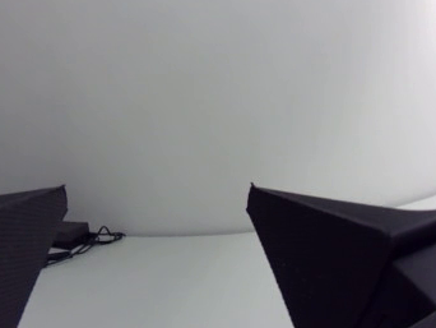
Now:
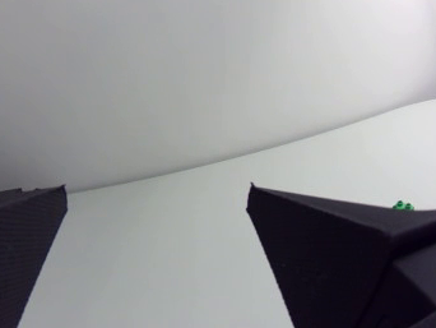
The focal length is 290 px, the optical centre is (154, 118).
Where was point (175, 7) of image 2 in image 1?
[267, 67]
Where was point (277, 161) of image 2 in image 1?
hidden
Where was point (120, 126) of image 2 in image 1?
[201, 179]
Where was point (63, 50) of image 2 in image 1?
[154, 97]
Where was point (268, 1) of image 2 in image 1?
[355, 67]
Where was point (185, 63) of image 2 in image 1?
[272, 124]
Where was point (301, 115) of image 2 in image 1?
[376, 185]
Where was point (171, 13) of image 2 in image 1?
[263, 73]
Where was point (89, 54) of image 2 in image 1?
[180, 105]
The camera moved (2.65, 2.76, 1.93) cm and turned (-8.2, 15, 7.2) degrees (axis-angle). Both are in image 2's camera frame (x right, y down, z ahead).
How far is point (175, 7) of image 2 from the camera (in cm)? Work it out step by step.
In image 1: (267, 67)
Lens distortion: too large to triangulate
Depth ≈ 72.9 cm
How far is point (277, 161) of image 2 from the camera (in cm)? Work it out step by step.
In image 1: hidden, so can't triangulate
Depth ≈ 65.3 cm
